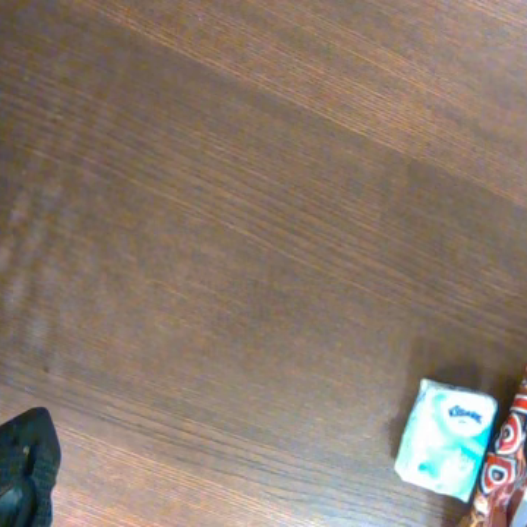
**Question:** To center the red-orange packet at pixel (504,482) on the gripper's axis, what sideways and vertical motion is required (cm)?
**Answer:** Aligning the claw with the red-orange packet at pixel (504,482) in the gripper's frame takes 14.9 cm to the right and 21.5 cm down.

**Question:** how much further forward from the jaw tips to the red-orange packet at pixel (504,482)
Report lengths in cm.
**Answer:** Looks like 16.4 cm.

